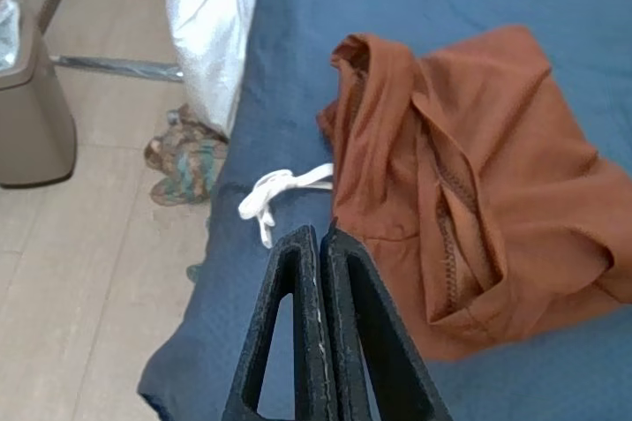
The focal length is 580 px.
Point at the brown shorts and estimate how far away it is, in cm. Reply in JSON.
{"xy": [495, 196], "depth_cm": 40.4}
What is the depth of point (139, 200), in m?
1.242
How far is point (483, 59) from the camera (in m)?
0.477
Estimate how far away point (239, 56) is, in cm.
100.8
